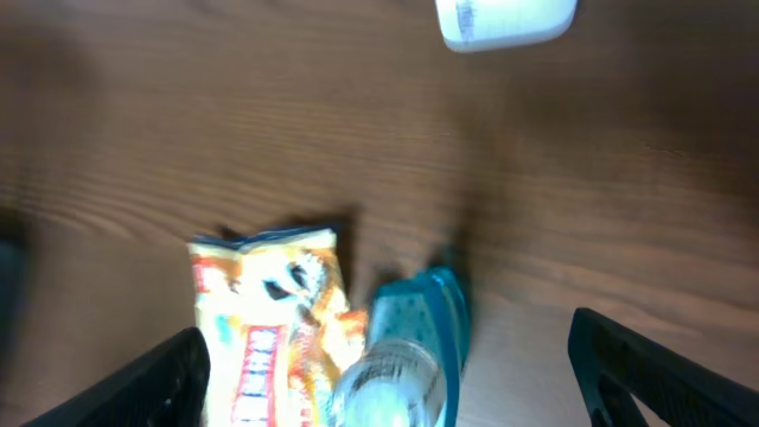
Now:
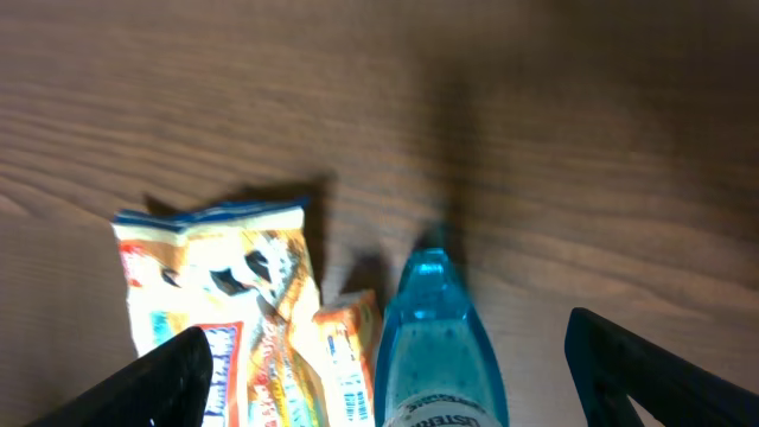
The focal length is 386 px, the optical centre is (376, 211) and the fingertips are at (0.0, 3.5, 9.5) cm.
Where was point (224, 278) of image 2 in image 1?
[272, 286]
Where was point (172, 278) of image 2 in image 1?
[232, 285]
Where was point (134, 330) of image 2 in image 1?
[201, 328]
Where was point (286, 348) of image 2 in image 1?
[318, 346]
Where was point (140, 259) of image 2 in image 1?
[208, 270]
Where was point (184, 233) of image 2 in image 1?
[242, 251]
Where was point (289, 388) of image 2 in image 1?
[319, 381]
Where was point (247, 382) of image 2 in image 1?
[287, 373]
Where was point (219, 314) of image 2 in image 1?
[269, 318]
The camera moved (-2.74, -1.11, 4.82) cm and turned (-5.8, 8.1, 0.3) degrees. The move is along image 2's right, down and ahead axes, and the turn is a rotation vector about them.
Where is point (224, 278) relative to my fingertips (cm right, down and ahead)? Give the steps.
Match in image 1: (272, 286)
Lens distortion: small
Without the rotation = (272, 286) rotated by (5.8, -8.1, -0.3) degrees = (213, 249)
Disparity in y = 249 − 278 = -29 px
Pixels from centre = 249 − 211 = 38 px
Depth = (focal length × move down − pixels from centre × move ahead) / disparity = (386 × (-1.11) − 38 × 4.82) / (-29) = (-428.46 − 183.16) / (-29) = -611.62 / (-29) = 21.1 cm
Right of the camera = (x − centre x) × depth / focal length = (224 − 376) × 21.1 / 386 = -8.3 cm
Down from the camera = (y − centre y) × depth / focal length = (278 − 211) × 21.1 / 386 = 3.7 cm
From the fingertips = (right, down, depth) − fingertips = (-8.3, 3.7, 21.1) − (0.0, 3.5, 9.5) = (-8.3, 0.2, 11.6) cm
Is that point where the fingertips would close? no
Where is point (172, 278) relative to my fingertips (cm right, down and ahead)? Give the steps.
Match in image 1: (232, 285)
Lens distortion: small
Without the rotation = (232, 285) rotated by (5.8, -8.1, -0.3) degrees = (169, 250)
Disparity in y = 250 − 278 = -28 px
Pixels from centre = 250 − 211 = 39 px
Depth = (focal length × move down − pixels from centre × move ahead) / disparity = (386 × (-1.11) − 39 × 4.82) / (-28) = (-428.46 − 187.98) / (-28) = -616.44 / (-28) = 22.0 cm
Right of the camera = (x − centre x) × depth / focal length = (172 − 376) × 22.0 / 386 = -11.6 cm
Down from the camera = (y − centre y) × depth / focal length = (278 − 211) × 22.0 / 386 = 3.8 cm
From the fingertips = (right, down, depth) − fingertips = (-11.6, 3.8, 22.0) − (0.0, 3.5, 9.5) = (-11.6, 0.3, 12.5) cm
Is that point where the fingertips would close? no
